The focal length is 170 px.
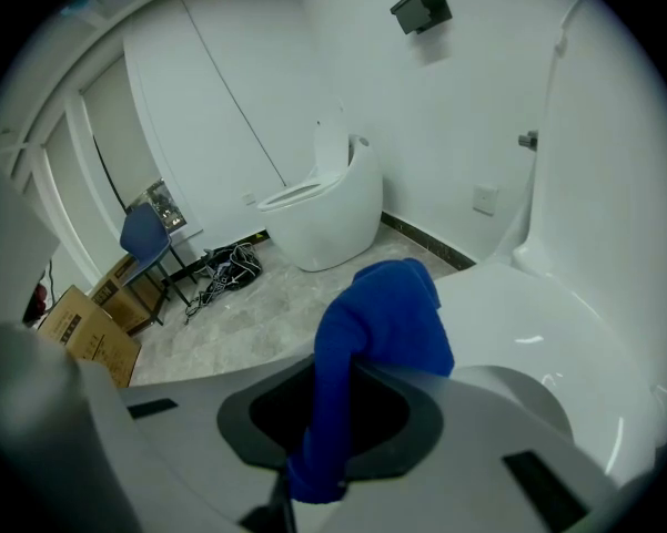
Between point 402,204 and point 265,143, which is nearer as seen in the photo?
point 402,204

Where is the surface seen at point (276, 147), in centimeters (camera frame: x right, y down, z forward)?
(-45.7, -97.2, 117.7)

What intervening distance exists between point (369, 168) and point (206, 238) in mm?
1514

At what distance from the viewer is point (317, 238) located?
780 mm

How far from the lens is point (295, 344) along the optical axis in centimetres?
60.2

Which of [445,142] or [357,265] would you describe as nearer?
[445,142]

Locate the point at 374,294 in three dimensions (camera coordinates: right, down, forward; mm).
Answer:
(26, 18, 105)

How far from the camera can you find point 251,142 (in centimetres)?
110.0

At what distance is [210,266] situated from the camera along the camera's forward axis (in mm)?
1085

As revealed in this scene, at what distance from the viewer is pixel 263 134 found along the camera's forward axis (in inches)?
43.08

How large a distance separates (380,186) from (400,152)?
0.22 metres

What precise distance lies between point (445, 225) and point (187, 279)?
2055mm

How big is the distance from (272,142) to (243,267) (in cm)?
102.6

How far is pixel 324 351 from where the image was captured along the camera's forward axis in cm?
9.2

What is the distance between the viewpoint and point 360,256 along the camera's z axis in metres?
0.95

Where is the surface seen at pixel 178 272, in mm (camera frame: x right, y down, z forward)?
(-1569, 39, 1335)

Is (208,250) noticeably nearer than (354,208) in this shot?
No

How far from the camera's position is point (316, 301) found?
2.469ft

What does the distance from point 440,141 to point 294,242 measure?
2.493 ft

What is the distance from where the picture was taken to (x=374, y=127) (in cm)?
81.8

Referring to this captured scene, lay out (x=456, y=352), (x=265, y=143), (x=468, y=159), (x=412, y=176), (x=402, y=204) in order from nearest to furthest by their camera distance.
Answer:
(x=456, y=352) → (x=468, y=159) → (x=412, y=176) → (x=402, y=204) → (x=265, y=143)

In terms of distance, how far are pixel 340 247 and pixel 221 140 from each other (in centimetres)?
131.5

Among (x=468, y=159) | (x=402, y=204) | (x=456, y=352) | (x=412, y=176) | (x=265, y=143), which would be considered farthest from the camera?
(x=265, y=143)
